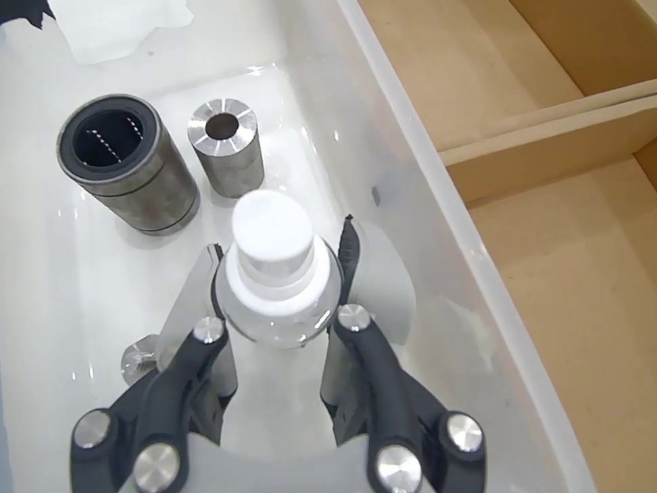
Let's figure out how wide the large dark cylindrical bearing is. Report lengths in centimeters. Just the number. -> 5.0
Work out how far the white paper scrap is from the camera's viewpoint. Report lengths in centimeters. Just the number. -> 19.7
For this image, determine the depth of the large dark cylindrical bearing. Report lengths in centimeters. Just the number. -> 14.8
